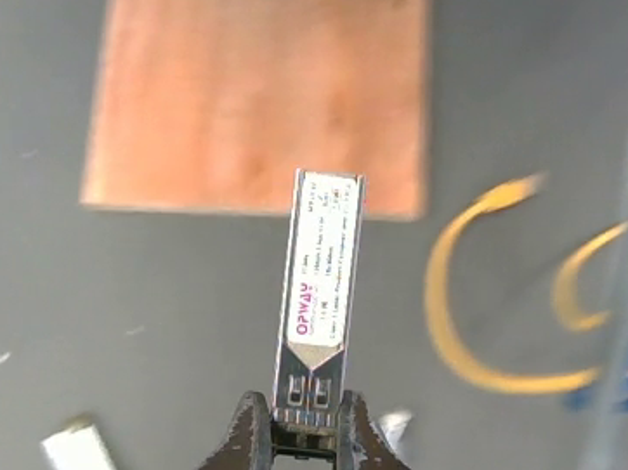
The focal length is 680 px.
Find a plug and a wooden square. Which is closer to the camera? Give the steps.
Plug: at (318, 285), depth ~ 12.8 cm
Wooden square: at (259, 59), depth ~ 46.3 cm
Depths: 12.8 < 46.3
Answer: plug
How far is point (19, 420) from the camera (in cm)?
43.2
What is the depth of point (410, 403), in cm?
42.7
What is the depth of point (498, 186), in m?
0.447
